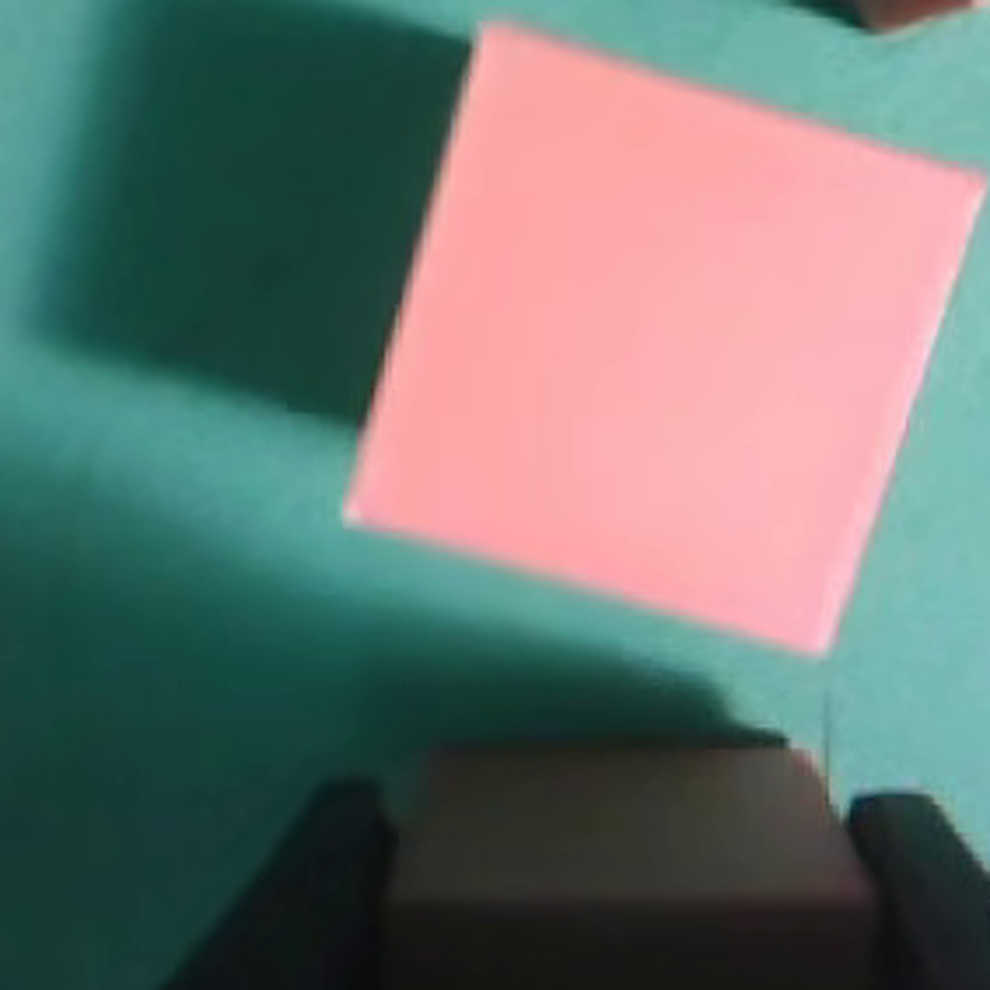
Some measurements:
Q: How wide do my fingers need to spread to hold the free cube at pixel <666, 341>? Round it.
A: 1 inch
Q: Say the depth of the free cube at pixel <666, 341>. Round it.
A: 4 inches
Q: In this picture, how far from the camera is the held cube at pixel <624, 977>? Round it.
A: 4 inches
